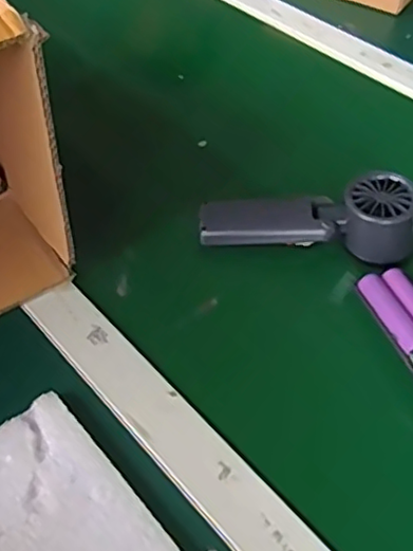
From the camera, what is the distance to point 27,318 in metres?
0.48

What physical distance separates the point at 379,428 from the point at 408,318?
0.533 feet

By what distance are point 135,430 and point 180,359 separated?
0.19 metres

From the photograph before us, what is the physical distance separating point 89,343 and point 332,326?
0.741 ft

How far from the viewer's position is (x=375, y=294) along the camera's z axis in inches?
19.46

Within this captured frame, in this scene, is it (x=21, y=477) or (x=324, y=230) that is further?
(x=324, y=230)

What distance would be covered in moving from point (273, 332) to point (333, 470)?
12.8cm

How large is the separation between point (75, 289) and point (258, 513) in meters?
0.20

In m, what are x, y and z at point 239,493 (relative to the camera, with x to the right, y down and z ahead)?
(0.017, 0.125, 0.418)

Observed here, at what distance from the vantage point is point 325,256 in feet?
1.87

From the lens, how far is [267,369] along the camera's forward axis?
24.36 inches

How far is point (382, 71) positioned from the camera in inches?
27.39

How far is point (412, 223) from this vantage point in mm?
516

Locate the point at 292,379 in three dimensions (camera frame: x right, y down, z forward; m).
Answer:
(0.074, 0.088, 0.617)

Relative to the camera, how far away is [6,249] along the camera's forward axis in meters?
0.51

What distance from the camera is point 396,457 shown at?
60.5 cm

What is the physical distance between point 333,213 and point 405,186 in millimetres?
56

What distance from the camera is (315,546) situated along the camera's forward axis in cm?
40.4

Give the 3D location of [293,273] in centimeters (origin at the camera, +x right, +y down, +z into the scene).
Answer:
(7.2, -0.4, 57.7)
